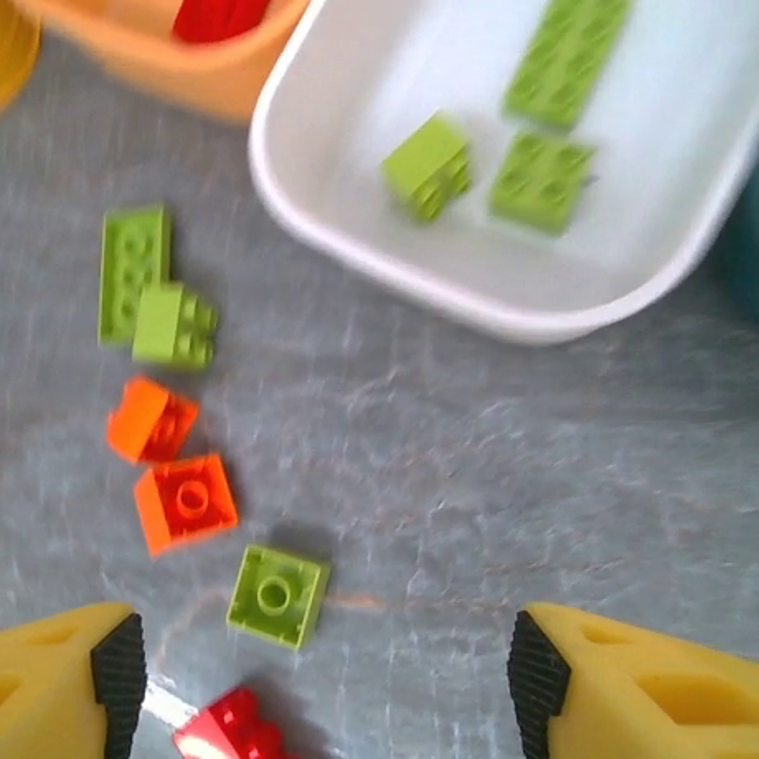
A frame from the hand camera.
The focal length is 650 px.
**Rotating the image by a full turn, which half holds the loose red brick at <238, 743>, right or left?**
Left.

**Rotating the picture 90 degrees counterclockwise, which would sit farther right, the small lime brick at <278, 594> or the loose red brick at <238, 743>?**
The loose red brick.

